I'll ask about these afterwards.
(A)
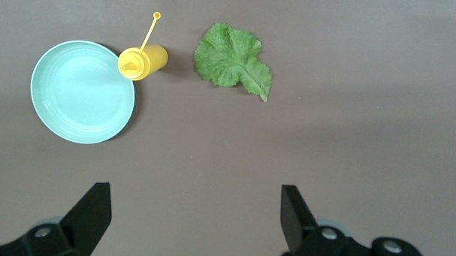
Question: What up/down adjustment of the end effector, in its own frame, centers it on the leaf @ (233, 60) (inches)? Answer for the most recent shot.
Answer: 2.4 inches up

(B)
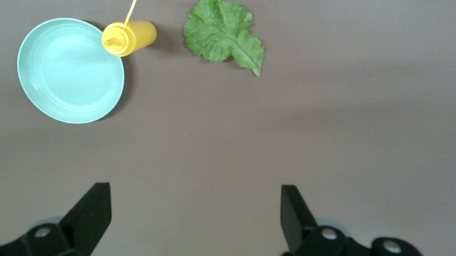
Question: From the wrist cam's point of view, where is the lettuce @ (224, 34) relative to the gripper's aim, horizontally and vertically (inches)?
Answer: 1.1 inches right / 4.3 inches up

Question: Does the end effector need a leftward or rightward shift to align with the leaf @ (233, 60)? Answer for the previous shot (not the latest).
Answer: Right

